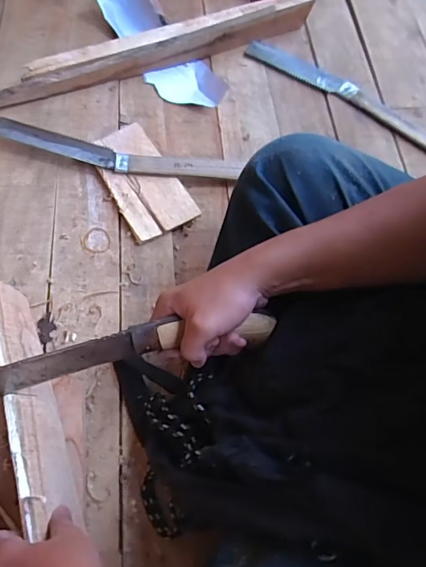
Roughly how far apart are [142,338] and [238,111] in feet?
1.533

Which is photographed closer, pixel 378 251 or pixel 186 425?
pixel 378 251

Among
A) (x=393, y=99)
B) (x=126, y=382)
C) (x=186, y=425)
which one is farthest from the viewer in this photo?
(x=393, y=99)

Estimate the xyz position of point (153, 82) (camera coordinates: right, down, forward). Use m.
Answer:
(-0.101, -0.339, 0.716)

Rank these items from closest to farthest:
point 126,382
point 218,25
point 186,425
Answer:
point 186,425
point 126,382
point 218,25

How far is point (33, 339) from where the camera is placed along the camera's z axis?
49.6cm

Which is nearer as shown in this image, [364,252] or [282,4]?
[364,252]

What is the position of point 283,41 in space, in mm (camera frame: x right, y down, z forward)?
(118, -440, 812)

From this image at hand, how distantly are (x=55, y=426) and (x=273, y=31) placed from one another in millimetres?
732

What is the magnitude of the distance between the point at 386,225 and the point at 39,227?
16.18 inches

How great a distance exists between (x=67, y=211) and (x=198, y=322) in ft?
1.008

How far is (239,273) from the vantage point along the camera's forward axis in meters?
0.406

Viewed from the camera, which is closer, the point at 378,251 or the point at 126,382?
the point at 378,251

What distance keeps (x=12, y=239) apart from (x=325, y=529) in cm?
45.3

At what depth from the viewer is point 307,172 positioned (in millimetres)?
467

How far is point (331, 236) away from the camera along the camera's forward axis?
408 millimetres

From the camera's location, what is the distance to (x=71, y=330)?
547mm

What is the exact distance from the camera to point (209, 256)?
0.631m

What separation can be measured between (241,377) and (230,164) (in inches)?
13.10

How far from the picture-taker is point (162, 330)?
416 millimetres

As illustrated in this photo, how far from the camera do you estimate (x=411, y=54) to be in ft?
2.851

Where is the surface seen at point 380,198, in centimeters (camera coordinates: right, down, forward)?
(13.2, -7.7, 41.6)

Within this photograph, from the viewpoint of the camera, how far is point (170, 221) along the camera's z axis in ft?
2.040
